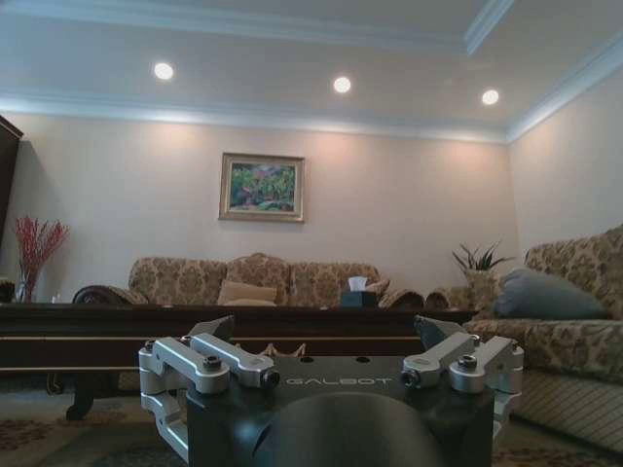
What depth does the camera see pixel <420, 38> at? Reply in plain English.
It's 3.07 meters away.
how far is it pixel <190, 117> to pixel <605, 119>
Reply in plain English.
My estimate is 3.68 meters.
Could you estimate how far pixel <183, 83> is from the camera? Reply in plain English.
3.52 meters from the camera.
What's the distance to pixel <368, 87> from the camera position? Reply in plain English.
About 3.58 meters from the camera.
